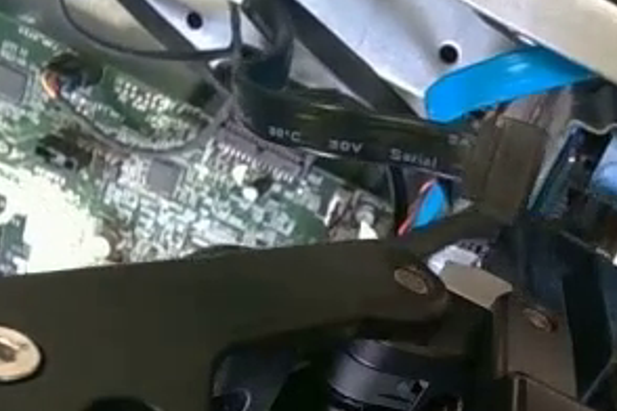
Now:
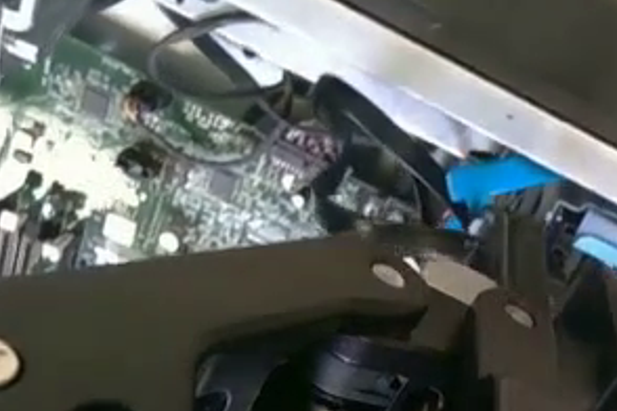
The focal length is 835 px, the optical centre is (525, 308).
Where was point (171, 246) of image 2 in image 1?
[102, 253]
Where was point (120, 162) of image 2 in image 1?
[40, 151]
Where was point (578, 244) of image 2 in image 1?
[600, 178]
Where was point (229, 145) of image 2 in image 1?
[170, 130]
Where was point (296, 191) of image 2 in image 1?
[249, 184]
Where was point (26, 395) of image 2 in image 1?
on the gripper
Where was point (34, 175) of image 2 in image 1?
out of view
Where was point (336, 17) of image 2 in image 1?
out of view
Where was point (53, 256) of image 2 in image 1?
out of view
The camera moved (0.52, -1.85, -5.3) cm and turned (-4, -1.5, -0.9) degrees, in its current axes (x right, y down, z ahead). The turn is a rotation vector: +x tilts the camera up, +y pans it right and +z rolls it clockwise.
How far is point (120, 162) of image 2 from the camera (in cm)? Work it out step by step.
In image 1: (40, 151)
Lens distortion: too large to triangulate
Estimated depth ≈ 35.6 cm
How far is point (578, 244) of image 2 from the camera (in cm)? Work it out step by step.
In image 1: (600, 178)
Lens distortion: small
Without the rotation = (600, 178) rotated by (4, 1.5, 0.9) degrees = (626, 118)
Disparity in y = 118 - 244 = -126 px
Pixels from centre = 118 - 308 = -190 px
Depth = (focal length * move down - pixels from centre * move ahead) / disparity = (835 * (-1.85) - (-190) * (-5.3)) / (-126) = (-1544.75 - 1007) / (-126) = -2551.75 / (-126) = 20.3 cm
